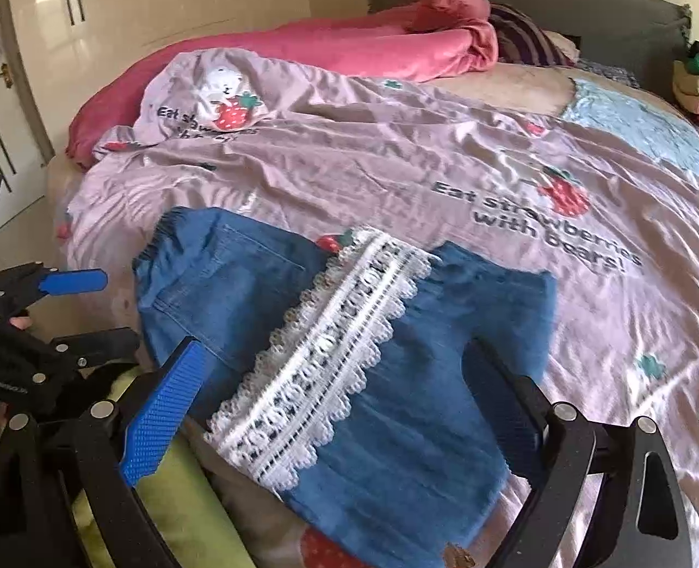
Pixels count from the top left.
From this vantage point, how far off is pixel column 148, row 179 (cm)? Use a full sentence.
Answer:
Measured from the camera, pixel column 148, row 179 is 44.4 centimeters away.
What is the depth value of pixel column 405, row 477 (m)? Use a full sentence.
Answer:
In this image, the depth of pixel column 405, row 477 is roughly 0.171 meters.
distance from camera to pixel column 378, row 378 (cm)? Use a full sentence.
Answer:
The range from the camera to pixel column 378, row 378 is 20.6 centimeters.
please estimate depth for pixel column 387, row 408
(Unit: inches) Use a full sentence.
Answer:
Pixel column 387, row 408 lies at roughly 7.7 inches from the camera.
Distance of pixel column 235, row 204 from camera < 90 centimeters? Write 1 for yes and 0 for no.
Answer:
1
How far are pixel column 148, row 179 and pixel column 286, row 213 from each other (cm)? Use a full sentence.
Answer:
Measured in 3D, the distance from pixel column 148, row 179 to pixel column 286, row 213 is 27.4 centimeters.
